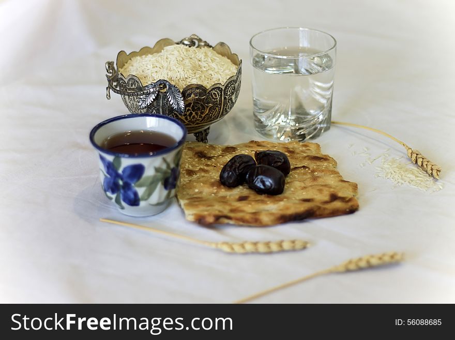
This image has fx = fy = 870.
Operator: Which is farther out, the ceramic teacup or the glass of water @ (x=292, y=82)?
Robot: glass of water
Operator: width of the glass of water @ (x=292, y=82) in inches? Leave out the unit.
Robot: 3.0
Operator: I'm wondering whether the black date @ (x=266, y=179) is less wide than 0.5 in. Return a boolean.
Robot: false
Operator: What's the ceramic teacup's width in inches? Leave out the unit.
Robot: 3.2
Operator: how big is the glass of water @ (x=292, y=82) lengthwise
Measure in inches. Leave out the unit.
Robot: 4.2
